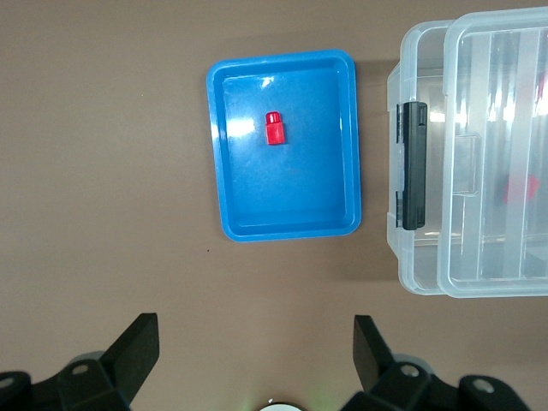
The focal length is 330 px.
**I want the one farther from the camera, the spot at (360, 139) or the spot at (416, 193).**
the spot at (360, 139)

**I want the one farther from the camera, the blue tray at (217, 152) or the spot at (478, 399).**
the blue tray at (217, 152)

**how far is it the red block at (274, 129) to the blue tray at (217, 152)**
11.3 cm

